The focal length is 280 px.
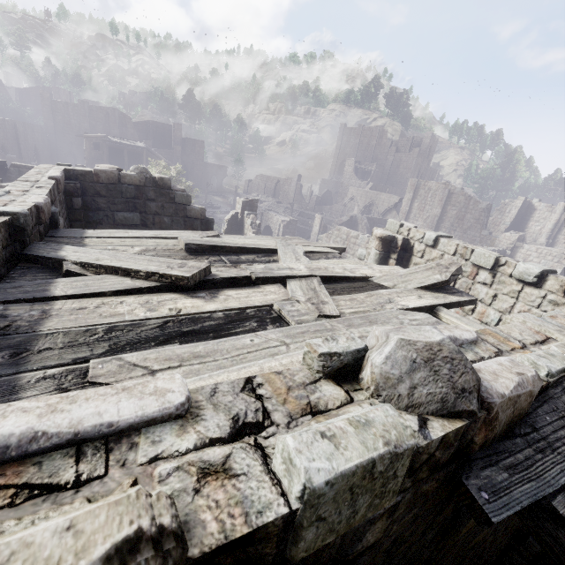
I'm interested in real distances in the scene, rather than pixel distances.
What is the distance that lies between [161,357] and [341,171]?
77.8 m

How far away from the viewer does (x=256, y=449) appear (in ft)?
3.33

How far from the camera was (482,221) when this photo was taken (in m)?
33.2

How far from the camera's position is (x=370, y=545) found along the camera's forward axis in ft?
4.53

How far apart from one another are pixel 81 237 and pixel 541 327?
23.0ft

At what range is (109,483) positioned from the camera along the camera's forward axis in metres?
0.83

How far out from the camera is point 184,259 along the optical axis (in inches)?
195

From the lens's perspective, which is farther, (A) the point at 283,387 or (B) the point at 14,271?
(B) the point at 14,271

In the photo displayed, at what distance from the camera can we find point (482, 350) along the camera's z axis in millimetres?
2125

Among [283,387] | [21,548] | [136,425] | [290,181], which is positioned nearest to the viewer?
[21,548]

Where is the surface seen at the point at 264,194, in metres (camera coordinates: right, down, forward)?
(-4.07, -19.77, 63.59)

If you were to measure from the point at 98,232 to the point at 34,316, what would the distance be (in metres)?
3.61

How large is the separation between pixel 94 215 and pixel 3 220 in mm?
6089

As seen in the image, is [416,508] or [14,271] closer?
[416,508]

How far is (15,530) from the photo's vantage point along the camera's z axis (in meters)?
0.69

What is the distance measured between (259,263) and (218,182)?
7107 cm

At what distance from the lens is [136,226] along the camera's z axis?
9375 mm

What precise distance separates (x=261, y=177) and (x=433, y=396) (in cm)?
6661

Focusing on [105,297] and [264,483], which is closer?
[264,483]

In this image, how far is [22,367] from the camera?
6.76 feet

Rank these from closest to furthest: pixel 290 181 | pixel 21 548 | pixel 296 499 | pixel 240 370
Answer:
pixel 21 548, pixel 296 499, pixel 240 370, pixel 290 181

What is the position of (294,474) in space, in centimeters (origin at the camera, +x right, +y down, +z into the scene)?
(4, 59, 87)

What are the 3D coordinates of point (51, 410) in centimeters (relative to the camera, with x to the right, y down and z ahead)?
(-76, 42, 94)
